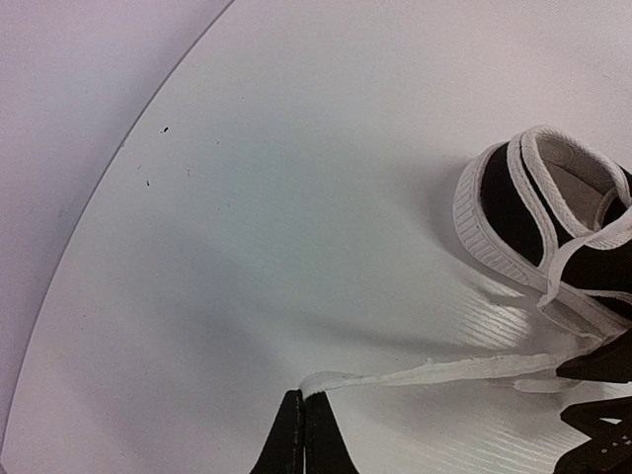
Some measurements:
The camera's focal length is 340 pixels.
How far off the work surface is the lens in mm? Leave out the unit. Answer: 215
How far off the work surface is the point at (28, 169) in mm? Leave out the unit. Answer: 71
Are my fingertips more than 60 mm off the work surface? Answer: yes
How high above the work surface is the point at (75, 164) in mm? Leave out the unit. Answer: 26
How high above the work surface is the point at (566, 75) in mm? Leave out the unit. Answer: 0
